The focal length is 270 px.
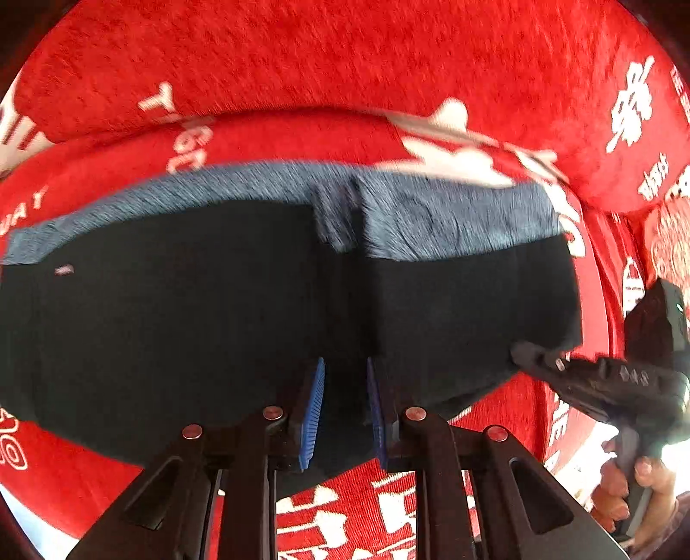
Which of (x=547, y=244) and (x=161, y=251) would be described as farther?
(x=547, y=244)

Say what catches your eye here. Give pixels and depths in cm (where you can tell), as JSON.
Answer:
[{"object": "black pants", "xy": [181, 328], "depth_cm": 13.0}, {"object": "red sofa cover", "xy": [345, 65], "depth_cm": 13.9}, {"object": "red cushion", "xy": [673, 241]}, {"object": "grey-blue patterned waistband", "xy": [440, 216], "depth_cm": 16.4}]

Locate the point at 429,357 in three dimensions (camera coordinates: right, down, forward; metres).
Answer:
(0.047, 0.037, 0.145)

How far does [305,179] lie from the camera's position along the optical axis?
0.155m

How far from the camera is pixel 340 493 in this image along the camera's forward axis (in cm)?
14.6

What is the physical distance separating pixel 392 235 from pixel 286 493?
0.176m

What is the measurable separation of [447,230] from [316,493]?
198mm

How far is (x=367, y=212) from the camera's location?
0.152m

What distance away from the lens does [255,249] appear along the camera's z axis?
146 mm

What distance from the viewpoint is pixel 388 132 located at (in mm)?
223

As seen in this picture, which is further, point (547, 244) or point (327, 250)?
point (547, 244)

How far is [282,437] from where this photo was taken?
0.227 feet

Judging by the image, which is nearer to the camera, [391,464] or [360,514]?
[391,464]

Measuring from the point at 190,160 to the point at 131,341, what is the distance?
0.491 ft

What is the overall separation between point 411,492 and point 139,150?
0.375 meters

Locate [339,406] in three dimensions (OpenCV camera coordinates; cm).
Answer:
(-0.4, 6.3, 13.9)

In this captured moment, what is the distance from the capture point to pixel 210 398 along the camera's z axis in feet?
0.409

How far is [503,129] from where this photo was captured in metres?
0.213
